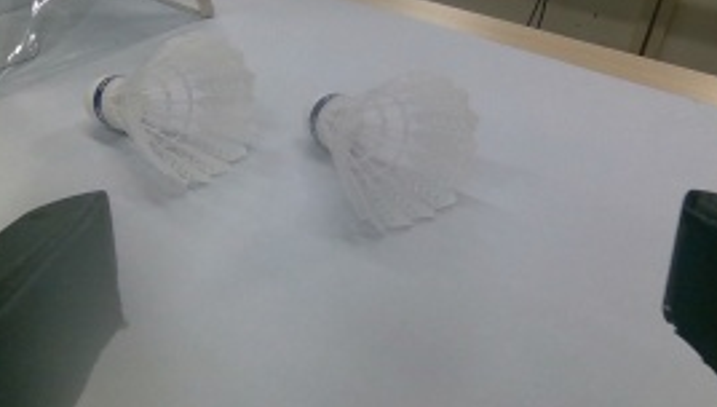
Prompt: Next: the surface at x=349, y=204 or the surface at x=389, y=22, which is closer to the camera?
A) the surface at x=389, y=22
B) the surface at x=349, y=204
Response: B

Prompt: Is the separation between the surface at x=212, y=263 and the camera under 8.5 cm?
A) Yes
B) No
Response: B

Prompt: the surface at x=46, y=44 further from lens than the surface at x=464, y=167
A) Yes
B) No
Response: A

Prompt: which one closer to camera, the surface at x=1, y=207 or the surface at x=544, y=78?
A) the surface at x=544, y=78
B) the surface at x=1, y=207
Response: B

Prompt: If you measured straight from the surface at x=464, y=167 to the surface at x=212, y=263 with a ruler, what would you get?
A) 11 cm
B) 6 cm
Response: A

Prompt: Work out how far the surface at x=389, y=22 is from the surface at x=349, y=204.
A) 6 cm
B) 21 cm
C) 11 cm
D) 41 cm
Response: B

